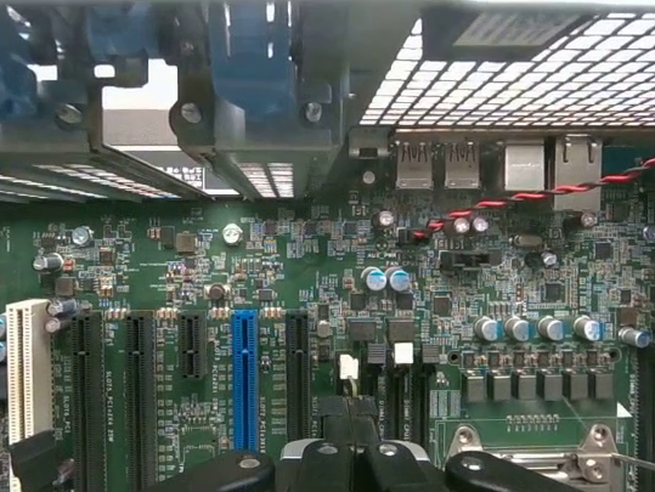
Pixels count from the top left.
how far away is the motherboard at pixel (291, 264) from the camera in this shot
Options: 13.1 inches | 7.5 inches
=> 7.5 inches
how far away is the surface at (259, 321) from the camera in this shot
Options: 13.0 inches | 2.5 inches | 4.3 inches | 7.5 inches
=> 7.5 inches
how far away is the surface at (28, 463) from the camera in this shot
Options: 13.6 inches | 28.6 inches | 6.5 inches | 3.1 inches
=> 6.5 inches
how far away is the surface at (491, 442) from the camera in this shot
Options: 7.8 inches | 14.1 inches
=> 7.8 inches
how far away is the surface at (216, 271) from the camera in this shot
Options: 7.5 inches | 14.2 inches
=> 7.5 inches
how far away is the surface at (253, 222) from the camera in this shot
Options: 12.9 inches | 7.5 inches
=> 7.5 inches
